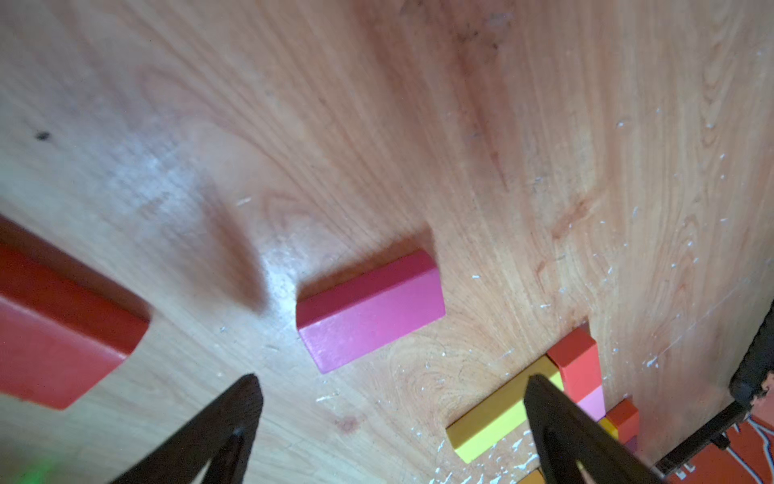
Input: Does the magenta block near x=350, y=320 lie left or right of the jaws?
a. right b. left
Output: b.
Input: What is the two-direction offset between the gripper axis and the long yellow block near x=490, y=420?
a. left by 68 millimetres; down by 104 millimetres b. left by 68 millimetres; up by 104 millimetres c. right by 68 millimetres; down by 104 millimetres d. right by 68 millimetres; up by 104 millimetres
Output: c.
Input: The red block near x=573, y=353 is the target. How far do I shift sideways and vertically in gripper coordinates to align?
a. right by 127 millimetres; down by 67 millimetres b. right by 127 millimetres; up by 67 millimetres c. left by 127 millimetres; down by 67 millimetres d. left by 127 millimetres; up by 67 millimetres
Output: a.
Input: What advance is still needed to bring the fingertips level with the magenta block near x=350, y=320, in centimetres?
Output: 2.0 centimetres.
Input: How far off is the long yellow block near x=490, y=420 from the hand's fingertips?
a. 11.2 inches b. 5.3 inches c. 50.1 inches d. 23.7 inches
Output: b.
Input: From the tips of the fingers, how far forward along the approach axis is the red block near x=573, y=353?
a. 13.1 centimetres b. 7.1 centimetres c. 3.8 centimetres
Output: b.
